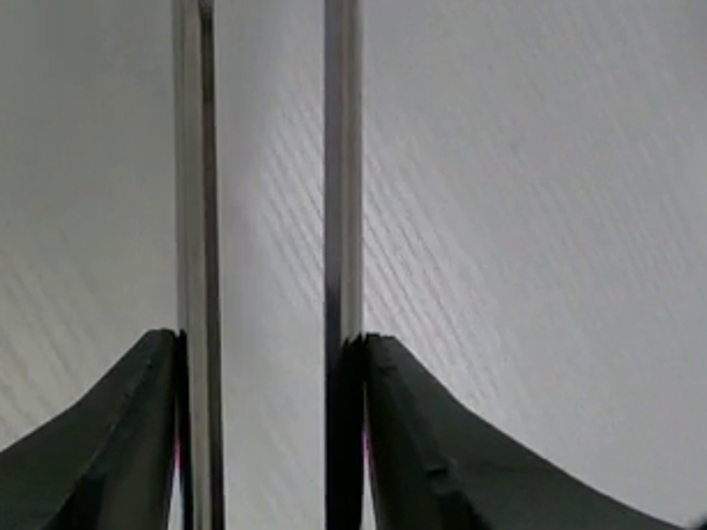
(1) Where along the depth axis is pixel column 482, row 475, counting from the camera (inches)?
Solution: 3.6 in
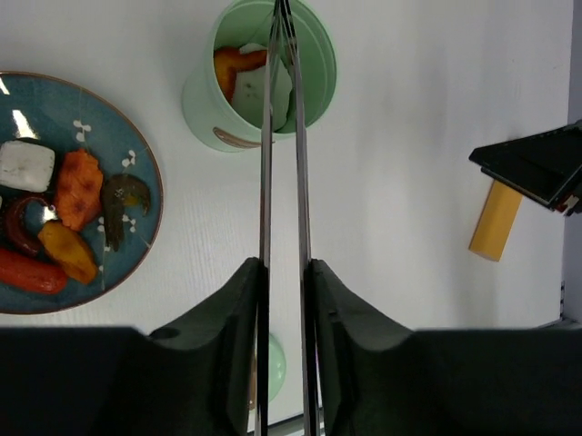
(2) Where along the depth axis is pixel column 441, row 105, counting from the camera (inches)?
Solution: 20.8 in
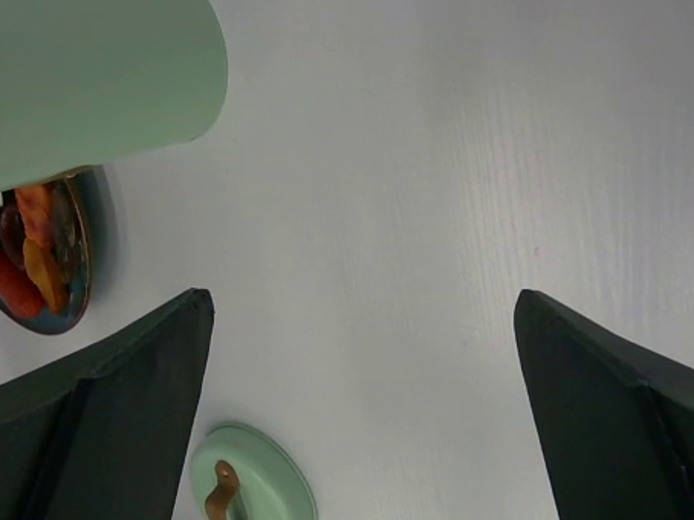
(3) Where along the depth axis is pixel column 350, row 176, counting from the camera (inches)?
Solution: 12.5 in
